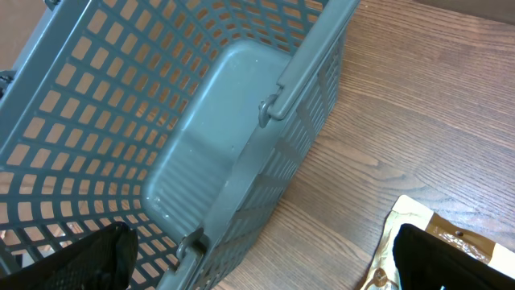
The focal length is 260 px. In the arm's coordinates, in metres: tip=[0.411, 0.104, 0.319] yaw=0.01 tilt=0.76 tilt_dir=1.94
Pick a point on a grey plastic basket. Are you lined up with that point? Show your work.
Grey plastic basket: at (169, 100)
Spot straight below the gripper: (325, 217)
Error right in the image: about -0.238 m
Error up in the image: about 0.188 m
Image right, in the arm's axes = (cos(yaw), sin(yaw)) = (cos(0.01), sin(0.01)) = (1.000, 0.010)
Image up, in the arm's axes = (-sin(yaw), cos(yaw)) = (-0.010, 1.000)
Move = error right * image right + error up * image up = -0.238 * (1.000, 0.010) + 0.188 * (-0.010, 1.000) = (-0.240, 0.186) m
Goal = tip + move = (0.411, 0.104) + (-0.240, 0.186) = (0.171, 0.290) m
Length of the move = sqrt((-0.240)^2 + 0.186^2) = 0.304 m
Lined up (within 0.02 m)? 0.304 >= 0.02, so no
